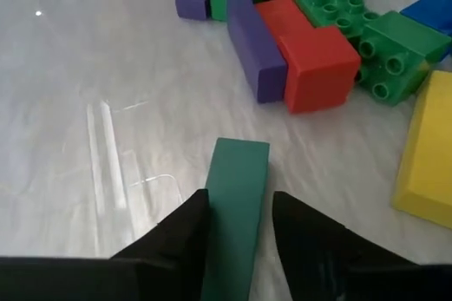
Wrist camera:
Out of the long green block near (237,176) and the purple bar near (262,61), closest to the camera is the long green block.
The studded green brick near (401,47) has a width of 35 millimetres.
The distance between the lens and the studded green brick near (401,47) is 126 millimetres.
